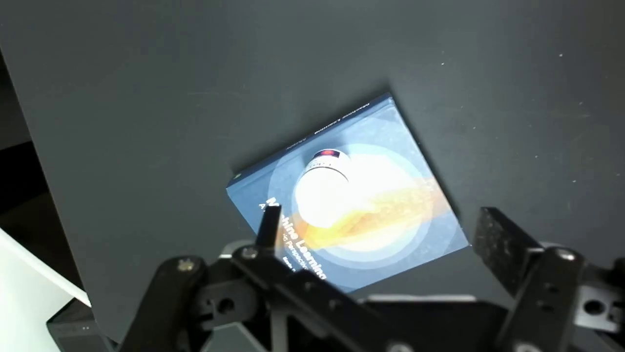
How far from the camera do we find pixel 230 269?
112mm

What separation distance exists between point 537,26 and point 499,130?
0.115 meters

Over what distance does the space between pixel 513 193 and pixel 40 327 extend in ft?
4.499

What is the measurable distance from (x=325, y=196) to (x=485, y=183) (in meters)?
0.228

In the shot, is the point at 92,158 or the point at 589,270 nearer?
the point at 589,270

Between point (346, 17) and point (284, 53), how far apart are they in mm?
82

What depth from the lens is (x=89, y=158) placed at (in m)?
0.524

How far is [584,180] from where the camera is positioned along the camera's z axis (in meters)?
0.430

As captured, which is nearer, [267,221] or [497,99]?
[267,221]

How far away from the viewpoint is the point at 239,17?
420mm

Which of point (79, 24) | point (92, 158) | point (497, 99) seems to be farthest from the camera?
point (92, 158)

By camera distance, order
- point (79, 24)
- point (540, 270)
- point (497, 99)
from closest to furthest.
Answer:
point (540, 270) < point (497, 99) < point (79, 24)

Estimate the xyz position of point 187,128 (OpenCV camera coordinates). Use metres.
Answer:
(-0.171, -0.067, 0.483)

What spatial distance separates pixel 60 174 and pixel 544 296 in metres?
0.634

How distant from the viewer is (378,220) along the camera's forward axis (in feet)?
1.452

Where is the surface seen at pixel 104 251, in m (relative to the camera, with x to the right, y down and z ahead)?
(-0.342, 0.120, 0.585)

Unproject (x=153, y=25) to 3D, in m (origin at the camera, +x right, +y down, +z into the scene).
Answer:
(-0.197, -0.187, 0.439)

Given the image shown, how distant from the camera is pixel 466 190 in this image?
0.456 metres

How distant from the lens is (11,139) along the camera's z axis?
0.850m

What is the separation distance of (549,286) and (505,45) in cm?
37.3

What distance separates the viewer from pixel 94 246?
584 mm

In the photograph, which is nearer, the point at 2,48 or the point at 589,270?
the point at 589,270

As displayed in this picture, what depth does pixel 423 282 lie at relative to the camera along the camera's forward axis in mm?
517
